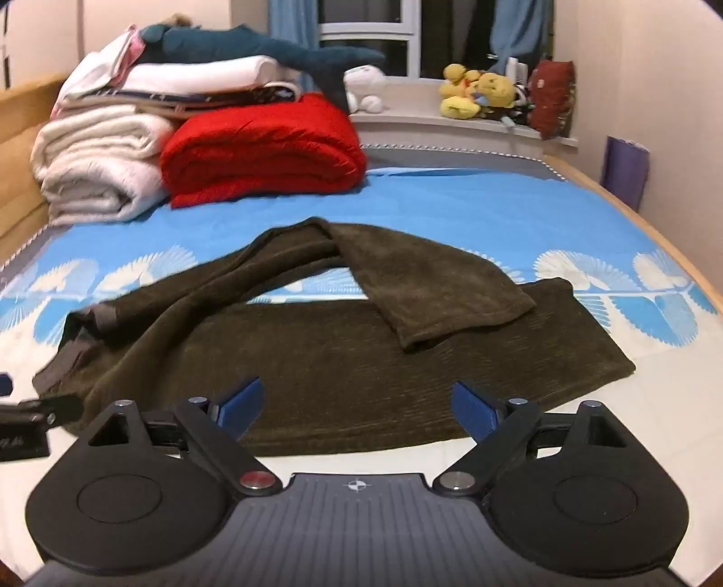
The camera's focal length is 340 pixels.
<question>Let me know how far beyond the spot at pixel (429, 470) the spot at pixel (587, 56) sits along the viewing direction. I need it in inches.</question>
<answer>23.7 inches</answer>
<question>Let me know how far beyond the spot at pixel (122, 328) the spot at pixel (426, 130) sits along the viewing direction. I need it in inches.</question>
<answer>32.4 inches</answer>
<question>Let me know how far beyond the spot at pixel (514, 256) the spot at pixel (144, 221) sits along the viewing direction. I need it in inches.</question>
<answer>7.1 inches</answer>
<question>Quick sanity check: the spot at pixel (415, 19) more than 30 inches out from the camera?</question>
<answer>yes</answer>
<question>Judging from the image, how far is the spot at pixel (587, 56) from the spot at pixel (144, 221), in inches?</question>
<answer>72.7 inches</answer>
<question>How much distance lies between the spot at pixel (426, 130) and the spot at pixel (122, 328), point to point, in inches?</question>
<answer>50.6 inches</answer>
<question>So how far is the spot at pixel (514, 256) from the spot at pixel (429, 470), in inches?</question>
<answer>19.6 inches</answer>
